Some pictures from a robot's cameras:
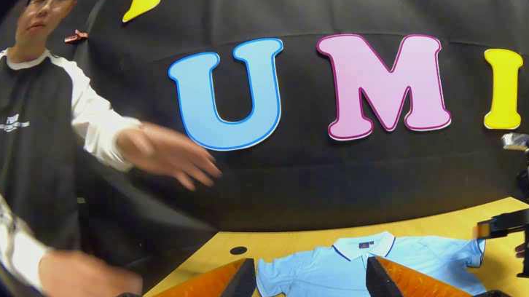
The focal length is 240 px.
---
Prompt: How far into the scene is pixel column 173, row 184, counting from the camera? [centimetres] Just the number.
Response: 71.1

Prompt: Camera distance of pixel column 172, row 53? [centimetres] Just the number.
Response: 60.8

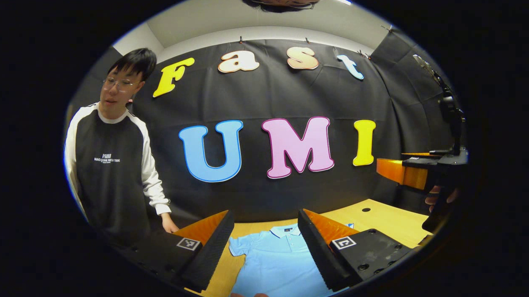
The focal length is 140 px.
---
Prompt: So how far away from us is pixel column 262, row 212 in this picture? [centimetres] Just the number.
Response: 66.8

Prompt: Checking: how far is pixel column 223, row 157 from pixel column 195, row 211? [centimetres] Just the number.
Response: 43.1

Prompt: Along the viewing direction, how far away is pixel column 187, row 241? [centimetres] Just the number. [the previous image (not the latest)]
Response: 74.5

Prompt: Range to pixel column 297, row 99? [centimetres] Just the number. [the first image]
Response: 58.2

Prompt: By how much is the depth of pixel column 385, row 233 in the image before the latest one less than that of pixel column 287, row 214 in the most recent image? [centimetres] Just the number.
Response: 12.4

